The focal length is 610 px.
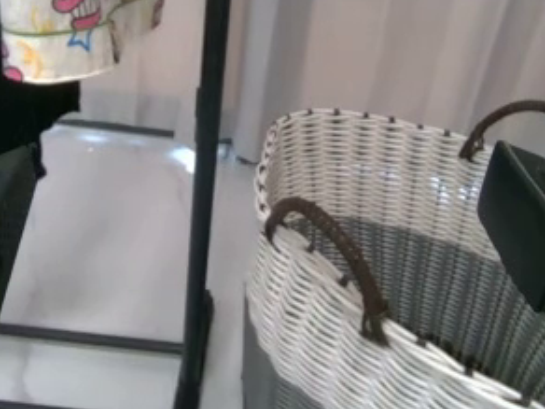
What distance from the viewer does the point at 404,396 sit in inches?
18.99

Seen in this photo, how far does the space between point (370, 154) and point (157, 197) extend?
0.648 m

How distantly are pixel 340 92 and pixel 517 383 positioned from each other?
83.5 cm

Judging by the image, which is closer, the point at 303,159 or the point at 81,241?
the point at 303,159

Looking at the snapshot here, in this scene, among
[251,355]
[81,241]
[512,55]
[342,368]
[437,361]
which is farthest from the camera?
[512,55]

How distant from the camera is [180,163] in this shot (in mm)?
1420

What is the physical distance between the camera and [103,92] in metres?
1.473

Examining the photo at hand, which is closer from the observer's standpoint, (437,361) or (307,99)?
(437,361)

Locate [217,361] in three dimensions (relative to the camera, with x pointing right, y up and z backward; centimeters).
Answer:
(-9.1, -25.3, -98.1)

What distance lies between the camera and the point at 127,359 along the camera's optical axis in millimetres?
947

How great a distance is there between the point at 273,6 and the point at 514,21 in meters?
0.507

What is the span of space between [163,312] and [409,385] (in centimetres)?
64.9

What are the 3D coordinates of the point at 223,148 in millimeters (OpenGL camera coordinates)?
(-126, 141, -1512)

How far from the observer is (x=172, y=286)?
1104 mm

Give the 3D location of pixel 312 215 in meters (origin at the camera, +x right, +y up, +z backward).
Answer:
(0.029, -0.008, -0.460)

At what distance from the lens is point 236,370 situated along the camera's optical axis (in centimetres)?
96.8

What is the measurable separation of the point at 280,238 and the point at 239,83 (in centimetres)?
92.6

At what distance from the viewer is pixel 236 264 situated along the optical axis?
46.36 inches

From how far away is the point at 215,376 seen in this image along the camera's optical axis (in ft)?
3.132

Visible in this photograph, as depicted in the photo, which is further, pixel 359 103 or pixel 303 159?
pixel 359 103

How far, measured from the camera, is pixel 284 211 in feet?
1.630

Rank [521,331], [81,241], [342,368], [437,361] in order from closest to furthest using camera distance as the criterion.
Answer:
[437,361] < [342,368] < [521,331] < [81,241]

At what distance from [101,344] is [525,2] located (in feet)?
3.522
